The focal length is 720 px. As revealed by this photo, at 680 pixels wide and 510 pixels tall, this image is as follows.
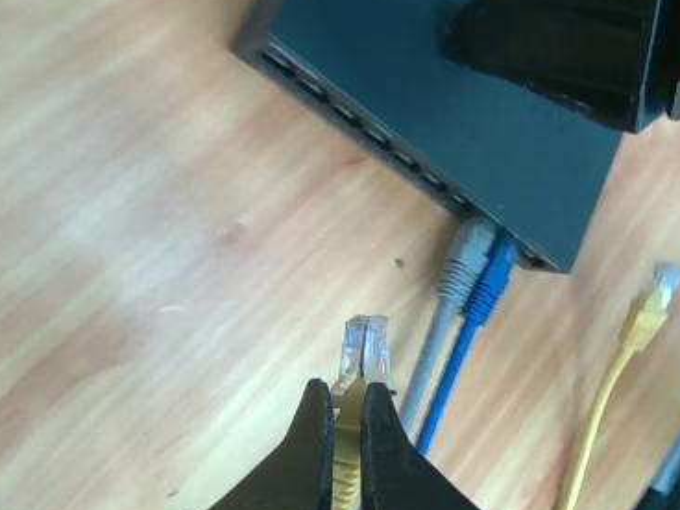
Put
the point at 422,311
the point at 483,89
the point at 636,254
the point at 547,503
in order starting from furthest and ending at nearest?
the point at 636,254 > the point at 547,503 > the point at 422,311 > the point at 483,89

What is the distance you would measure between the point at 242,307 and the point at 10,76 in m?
0.10

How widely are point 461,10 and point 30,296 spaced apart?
0.16 metres

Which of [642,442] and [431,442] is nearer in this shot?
[431,442]

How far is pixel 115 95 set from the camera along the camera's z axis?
0.701 ft

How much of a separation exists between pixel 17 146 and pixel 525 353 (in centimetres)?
22.0

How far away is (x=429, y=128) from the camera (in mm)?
247

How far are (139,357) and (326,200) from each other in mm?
83

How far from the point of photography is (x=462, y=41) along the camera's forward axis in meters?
0.24

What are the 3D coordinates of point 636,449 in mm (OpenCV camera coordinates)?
(156, 103, 369)

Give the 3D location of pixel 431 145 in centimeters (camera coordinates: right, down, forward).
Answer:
(3.1, -3.7, 24.8)

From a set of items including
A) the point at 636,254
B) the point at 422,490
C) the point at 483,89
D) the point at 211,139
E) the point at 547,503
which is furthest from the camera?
the point at 636,254

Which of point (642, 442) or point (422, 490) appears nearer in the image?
point (422, 490)

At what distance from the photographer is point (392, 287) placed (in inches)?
10.78

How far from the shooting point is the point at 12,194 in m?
0.20

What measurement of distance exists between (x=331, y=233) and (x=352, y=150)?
0.100ft

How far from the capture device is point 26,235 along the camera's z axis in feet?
0.66

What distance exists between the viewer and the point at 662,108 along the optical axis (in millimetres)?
191

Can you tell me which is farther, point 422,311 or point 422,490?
point 422,311

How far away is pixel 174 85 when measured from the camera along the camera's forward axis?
0.733 ft

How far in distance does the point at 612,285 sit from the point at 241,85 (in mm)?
211

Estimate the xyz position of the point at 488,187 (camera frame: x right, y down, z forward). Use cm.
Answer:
(5.4, -2.4, 26.4)

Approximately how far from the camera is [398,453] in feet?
0.34
